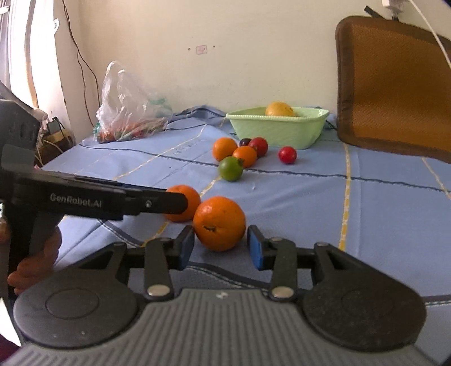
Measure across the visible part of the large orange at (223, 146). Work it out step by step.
True span ≈ 3.7 cm
Endpoints: (212, 153), (235, 141)
Span in the image = √((235 − 212)² + (153 − 141)²) = 26 px
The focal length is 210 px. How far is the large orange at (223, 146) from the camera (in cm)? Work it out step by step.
Distance = focal length × true span / span in the image = 210 × 3.7 / 26 = 29.9 cm
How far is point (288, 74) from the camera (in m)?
0.440
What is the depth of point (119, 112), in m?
0.525
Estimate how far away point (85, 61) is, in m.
0.664
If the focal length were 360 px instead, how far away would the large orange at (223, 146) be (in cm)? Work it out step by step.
Distance = focal length × true span / span in the image = 360 × 3.7 / 26 = 51.2 cm
